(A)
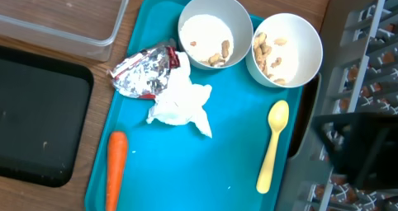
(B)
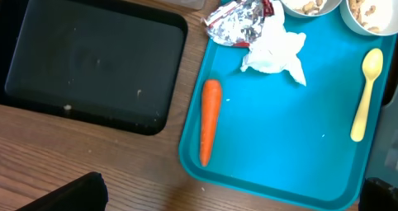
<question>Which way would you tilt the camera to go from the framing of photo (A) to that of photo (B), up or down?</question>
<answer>down</answer>
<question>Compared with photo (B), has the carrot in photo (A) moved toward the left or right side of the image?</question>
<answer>left</answer>
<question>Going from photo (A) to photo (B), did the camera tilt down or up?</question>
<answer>down</answer>
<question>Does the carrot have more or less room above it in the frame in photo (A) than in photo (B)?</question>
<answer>more</answer>
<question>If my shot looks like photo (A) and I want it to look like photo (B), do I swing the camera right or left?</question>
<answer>left</answer>
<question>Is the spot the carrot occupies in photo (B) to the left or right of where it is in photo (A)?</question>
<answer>right</answer>
